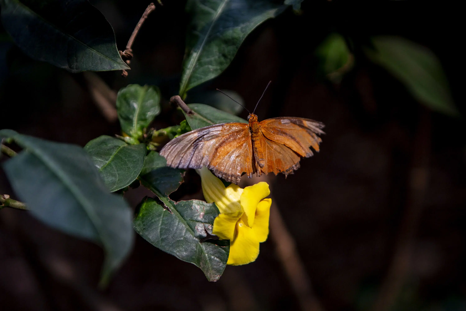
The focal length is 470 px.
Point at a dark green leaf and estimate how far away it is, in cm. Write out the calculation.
Position in the image: (184, 233)
Edges: (141, 204), (227, 260)
Size in pixels = √((227 - 141)² + (260 - 204)²) = 103 px
Physical size ≈ 4.4 cm
Depth = focal length × physical size / size in pixels = 470 × 4.4 / 103 = 20.1 cm
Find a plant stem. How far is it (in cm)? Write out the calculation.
Position in the image: (130, 42)
Edges: (121, 74), (150, 3)
Size in pixels = √((150 - 121)² + (74 - 3)²) = 77 px
Physical size ≈ 3.7 cm
Depth = focal length × physical size / size in pixels = 470 × 3.7 / 77 = 22.6 cm
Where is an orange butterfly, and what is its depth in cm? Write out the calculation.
Position in the image: (245, 146)
Edges: (161, 155), (321, 139)
Size in pixels = √((321 - 161)² + (155 - 139)²) = 161 px
Physical size ≈ 7.6 cm
Depth = focal length × physical size / size in pixels = 470 × 7.6 / 161 = 22.2 cm
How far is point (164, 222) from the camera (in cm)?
20.6
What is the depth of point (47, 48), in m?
0.207
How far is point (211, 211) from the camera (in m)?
0.212
